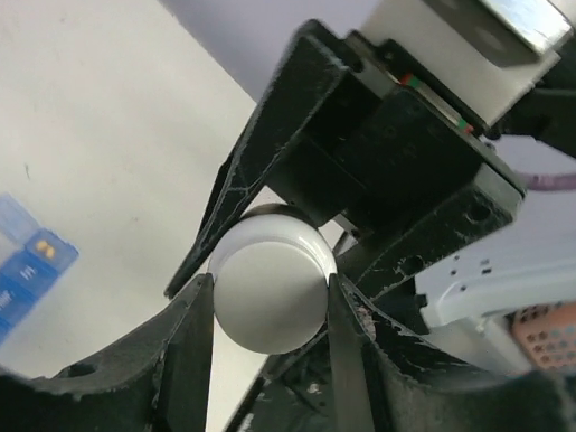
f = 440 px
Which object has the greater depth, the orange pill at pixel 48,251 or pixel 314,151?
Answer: orange pill at pixel 48,251
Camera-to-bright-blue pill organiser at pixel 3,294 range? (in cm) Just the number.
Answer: 32.9
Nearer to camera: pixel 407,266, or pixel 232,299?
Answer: pixel 232,299
